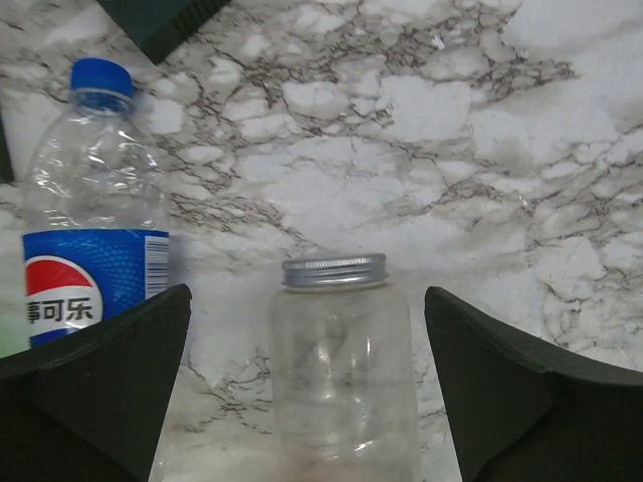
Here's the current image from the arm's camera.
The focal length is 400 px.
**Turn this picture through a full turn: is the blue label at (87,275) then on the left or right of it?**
left

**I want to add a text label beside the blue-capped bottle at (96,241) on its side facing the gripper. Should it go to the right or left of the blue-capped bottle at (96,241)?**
right

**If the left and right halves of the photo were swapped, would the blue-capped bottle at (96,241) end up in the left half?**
no

